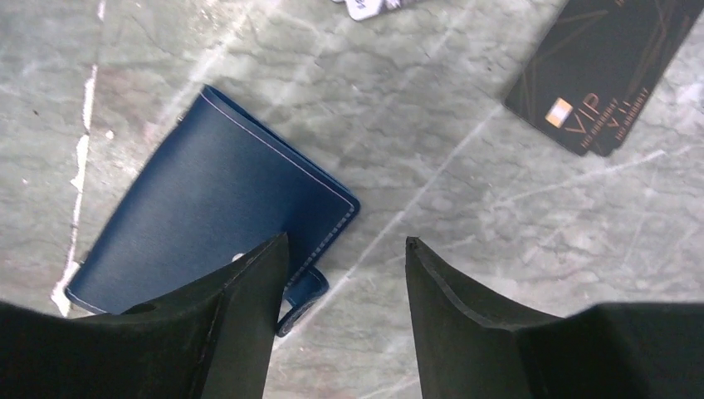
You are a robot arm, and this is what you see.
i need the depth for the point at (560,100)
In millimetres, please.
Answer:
Depth: 162 millimetres.
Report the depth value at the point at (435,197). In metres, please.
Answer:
Depth: 0.172 metres.
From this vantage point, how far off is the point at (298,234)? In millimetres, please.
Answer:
The depth is 156 millimetres.
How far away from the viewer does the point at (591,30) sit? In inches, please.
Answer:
It's about 6.1 inches away.
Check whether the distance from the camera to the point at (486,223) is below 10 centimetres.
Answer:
no
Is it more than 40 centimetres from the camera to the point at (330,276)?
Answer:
no
